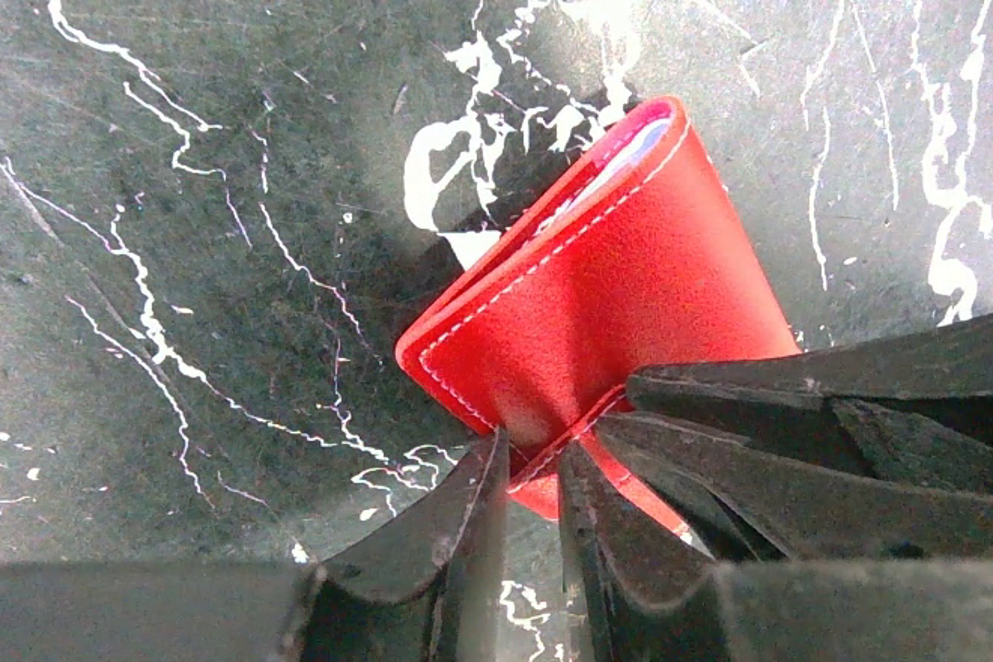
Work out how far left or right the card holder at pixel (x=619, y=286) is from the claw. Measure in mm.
Right by 19 mm

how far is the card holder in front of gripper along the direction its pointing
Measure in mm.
15 mm

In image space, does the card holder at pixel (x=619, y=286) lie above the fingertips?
Yes

